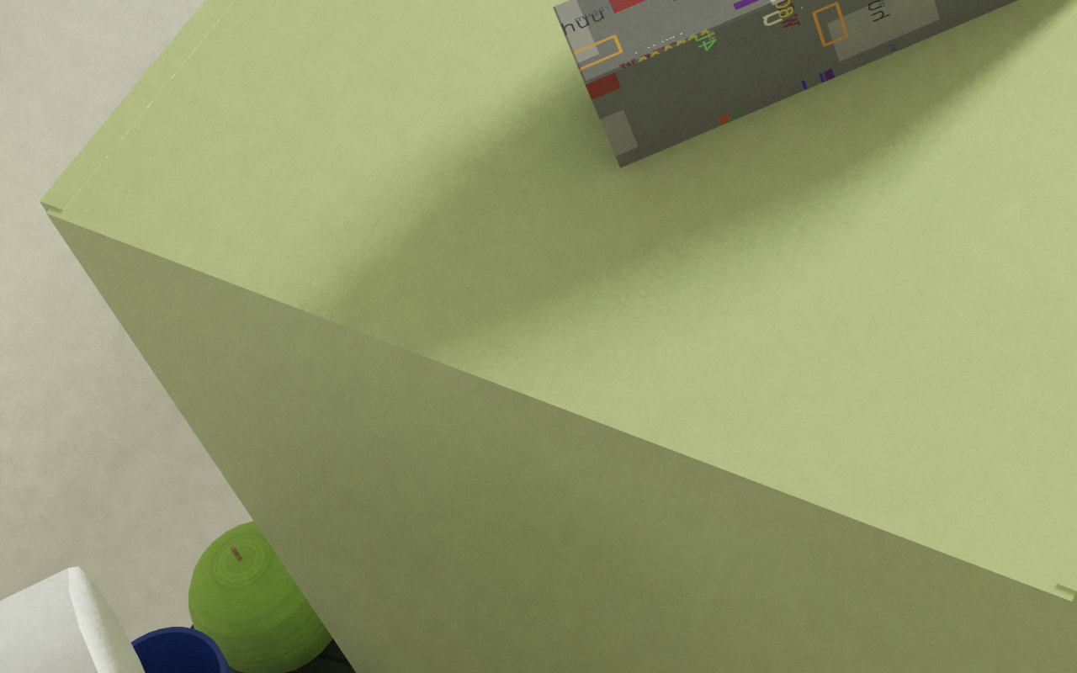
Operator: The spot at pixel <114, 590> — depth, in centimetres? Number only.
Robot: 271.1
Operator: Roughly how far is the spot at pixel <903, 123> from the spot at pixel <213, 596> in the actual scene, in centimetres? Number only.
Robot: 56.0
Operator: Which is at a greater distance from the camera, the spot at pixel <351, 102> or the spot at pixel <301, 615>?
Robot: spot at pixel <301, 615>
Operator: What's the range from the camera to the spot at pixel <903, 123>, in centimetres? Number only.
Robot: 96.4
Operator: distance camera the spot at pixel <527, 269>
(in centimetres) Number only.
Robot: 97.5
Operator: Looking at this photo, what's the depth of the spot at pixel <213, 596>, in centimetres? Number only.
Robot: 140.1
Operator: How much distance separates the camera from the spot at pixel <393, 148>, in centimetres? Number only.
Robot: 103.1
